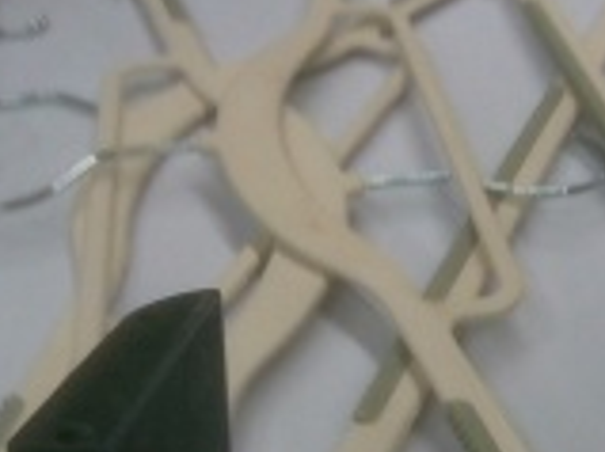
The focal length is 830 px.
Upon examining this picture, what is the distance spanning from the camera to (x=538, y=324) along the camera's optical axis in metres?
0.205

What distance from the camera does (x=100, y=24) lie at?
322mm

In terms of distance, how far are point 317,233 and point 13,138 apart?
11.0 cm

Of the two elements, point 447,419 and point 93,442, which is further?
point 447,419

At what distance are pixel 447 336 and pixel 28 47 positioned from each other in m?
0.196

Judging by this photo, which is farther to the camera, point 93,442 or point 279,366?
point 279,366

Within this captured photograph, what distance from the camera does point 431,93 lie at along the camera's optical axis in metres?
0.274

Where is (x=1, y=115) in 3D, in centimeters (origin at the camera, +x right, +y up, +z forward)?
(-9.5, 3.5, 28.2)

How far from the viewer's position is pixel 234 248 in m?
0.231

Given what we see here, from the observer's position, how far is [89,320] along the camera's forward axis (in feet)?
0.684

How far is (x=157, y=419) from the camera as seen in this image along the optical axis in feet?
0.262

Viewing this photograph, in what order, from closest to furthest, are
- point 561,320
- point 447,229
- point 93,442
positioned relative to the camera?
point 93,442, point 561,320, point 447,229

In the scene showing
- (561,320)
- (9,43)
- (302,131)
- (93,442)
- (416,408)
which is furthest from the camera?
(9,43)

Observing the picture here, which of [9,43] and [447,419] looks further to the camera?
[9,43]

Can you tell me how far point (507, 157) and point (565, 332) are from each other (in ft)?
0.222

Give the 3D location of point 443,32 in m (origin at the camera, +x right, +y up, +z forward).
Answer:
(0.053, 0.072, 0.312)

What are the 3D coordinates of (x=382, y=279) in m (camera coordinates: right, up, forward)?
(0.021, -0.014, 0.210)

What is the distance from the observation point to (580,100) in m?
0.270

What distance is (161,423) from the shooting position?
0.264ft

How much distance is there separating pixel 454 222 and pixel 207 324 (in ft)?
0.492

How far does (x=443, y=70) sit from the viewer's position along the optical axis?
29.4cm

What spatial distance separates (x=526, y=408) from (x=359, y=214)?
0.256 feet

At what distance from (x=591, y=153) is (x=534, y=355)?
86mm
